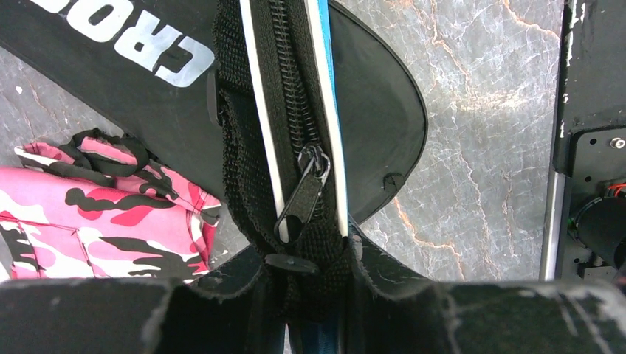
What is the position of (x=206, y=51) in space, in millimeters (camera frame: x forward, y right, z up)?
(297, -104, 117)

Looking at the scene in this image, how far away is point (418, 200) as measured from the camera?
357 mm

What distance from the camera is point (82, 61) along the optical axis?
1.006 feet

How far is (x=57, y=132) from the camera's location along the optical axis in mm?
359

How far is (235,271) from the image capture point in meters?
0.081

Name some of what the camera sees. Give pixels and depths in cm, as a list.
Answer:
- black cover [110, 44]: 30.0 cm

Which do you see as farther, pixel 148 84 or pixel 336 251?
pixel 148 84

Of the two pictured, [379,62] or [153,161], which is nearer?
[379,62]

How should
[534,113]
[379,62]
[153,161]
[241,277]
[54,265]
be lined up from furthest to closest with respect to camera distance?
[54,265] → [153,161] → [534,113] → [379,62] → [241,277]

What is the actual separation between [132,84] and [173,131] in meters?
0.058

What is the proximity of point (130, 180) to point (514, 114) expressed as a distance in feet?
1.345

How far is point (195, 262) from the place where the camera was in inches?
14.71

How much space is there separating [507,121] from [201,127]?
1.003 ft

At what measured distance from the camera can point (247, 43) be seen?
0.095 meters

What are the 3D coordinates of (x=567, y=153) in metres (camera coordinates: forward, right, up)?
(0.325, 0.255, 0.025)

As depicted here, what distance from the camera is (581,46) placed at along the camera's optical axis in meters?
0.289

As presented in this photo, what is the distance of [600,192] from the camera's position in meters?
0.327

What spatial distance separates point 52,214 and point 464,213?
0.449m
